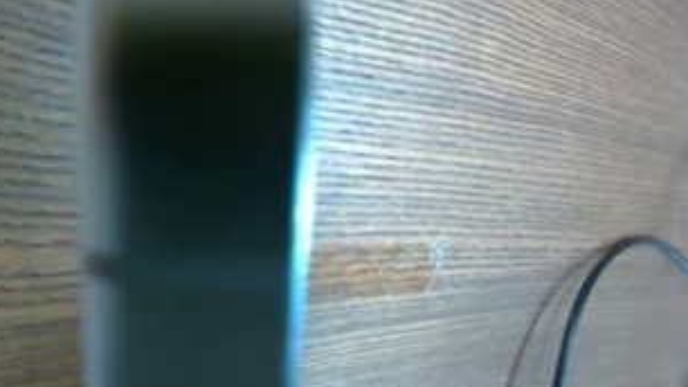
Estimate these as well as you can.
Query: Estimate how far from the lens the surface at x=288, y=120 is.
[a] 0.086 meters
[b] 0.156 meters
[c] 0.048 meters
[d] 0.027 meters
Result: [c]
Query: Would you say the surface at x=675, y=185 sits under 0.2 meters away from the camera?
[a] Yes
[b] No
Result: [b]
Query: How far away does the surface at x=198, y=376 sit from the point where this was shot?
[a] 0.094 meters
[b] 0.177 meters
[c] 0.330 meters
[d] 0.050 meters
Result: [d]
Query: which one is more distant the surface at x=376, y=118 or the surface at x=3, y=61
[a] the surface at x=3, y=61
[b] the surface at x=376, y=118
Result: [b]
Query: Nearer to camera: the surface at x=77, y=313, or the surface at x=347, y=84?
[a] the surface at x=347, y=84
[b] the surface at x=77, y=313
Result: [b]
Query: How far do you reckon the surface at x=3, y=61 is from the surface at x=675, y=185?
[a] 0.154 meters
[b] 0.336 meters
Result: [b]
